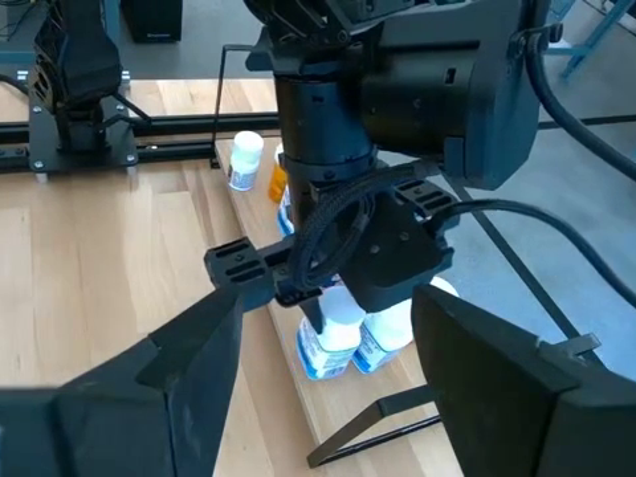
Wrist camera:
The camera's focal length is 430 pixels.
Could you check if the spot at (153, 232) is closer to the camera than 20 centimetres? no
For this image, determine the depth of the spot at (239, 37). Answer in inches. about 97.9 inches
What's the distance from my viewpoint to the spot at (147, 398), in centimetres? about 5.4 centimetres
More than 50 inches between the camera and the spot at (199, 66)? yes
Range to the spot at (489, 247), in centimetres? about 196.4 centimetres
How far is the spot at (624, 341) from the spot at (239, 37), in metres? about 2.440 metres
